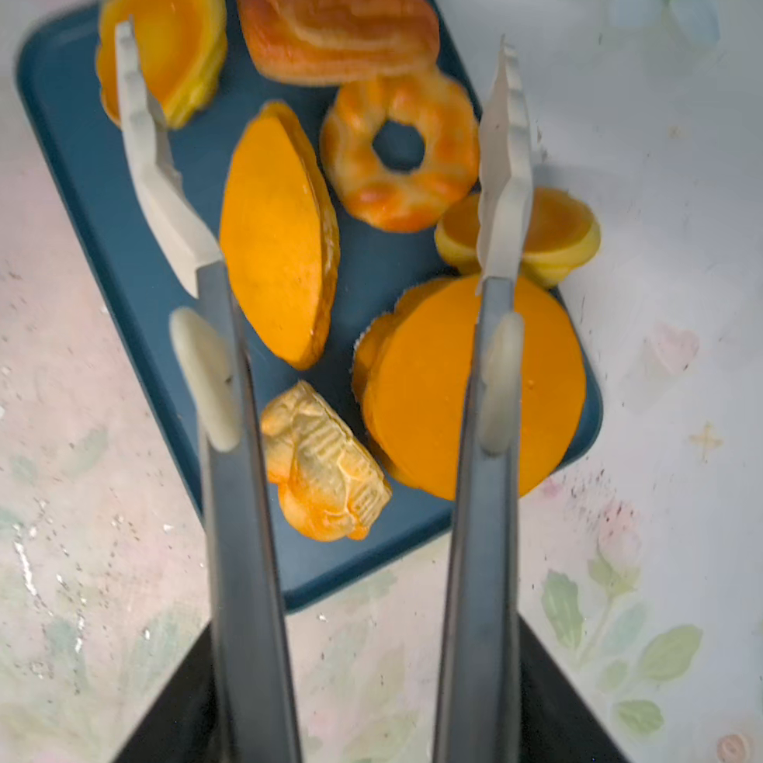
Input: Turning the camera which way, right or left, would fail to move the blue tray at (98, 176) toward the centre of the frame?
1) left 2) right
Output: 2) right
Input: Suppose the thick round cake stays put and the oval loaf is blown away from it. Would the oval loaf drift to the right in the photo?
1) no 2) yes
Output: 1) no
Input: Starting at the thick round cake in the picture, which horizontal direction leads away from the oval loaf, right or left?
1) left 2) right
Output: 2) right
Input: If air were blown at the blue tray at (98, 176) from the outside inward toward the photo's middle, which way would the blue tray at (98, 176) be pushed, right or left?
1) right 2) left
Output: 1) right
